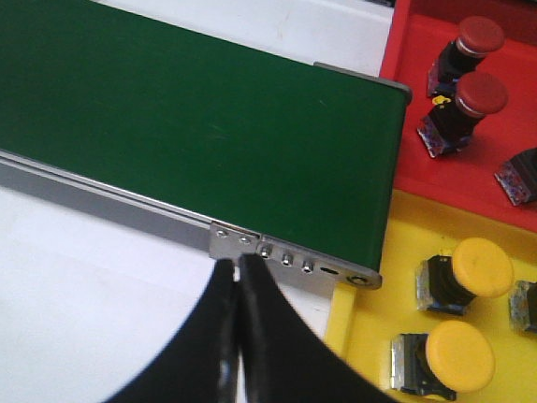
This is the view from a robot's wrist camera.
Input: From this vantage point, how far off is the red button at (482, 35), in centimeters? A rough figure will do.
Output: Approximately 38 centimeters.
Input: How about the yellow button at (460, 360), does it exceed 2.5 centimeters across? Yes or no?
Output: Yes.
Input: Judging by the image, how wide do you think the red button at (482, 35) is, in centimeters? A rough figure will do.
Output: Approximately 3 centimeters.
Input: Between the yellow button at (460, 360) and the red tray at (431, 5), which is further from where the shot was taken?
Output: The red tray.
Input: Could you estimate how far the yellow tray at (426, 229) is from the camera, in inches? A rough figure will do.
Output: Approximately 15 inches.
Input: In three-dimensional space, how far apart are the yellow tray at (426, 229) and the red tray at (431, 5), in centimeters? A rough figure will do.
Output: Approximately 25 centimeters.
